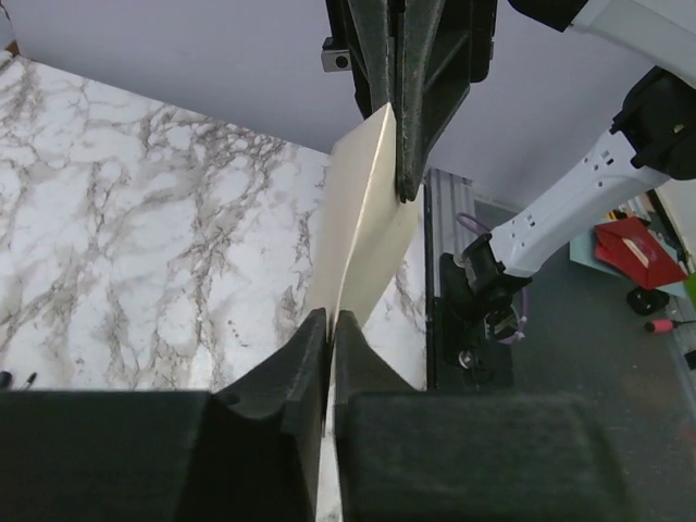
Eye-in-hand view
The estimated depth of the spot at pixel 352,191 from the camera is 0.148 metres.
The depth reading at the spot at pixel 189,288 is 0.553 metres.
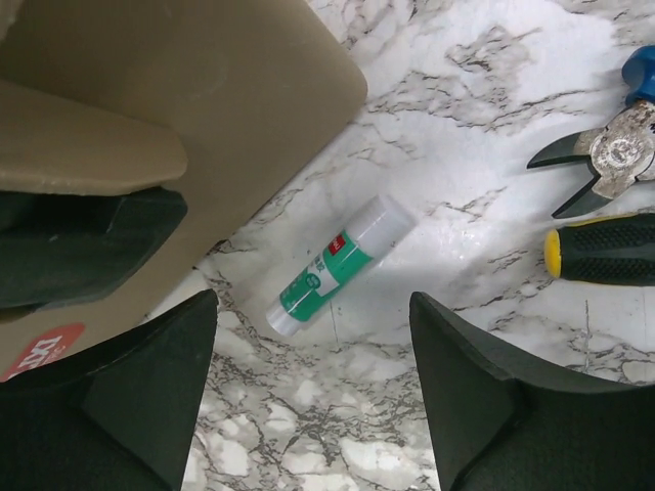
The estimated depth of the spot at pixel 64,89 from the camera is 0.081 metres.
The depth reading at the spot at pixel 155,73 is 0.093 metres.
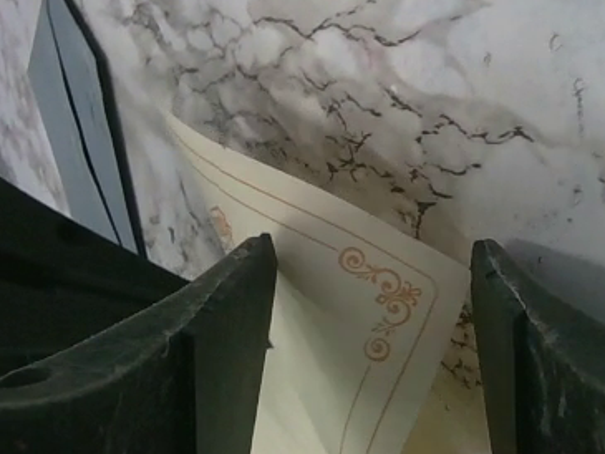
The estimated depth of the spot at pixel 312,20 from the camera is 0.195 metres.
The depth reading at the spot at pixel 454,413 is 0.175 metres.
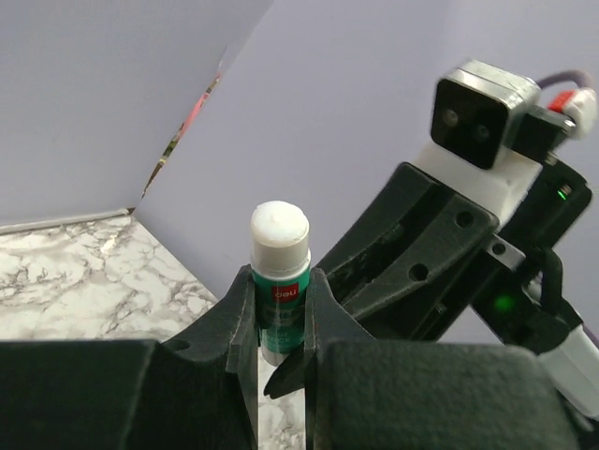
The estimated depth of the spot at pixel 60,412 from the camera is 0.030 metres.
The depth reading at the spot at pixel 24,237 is 0.622 metres.
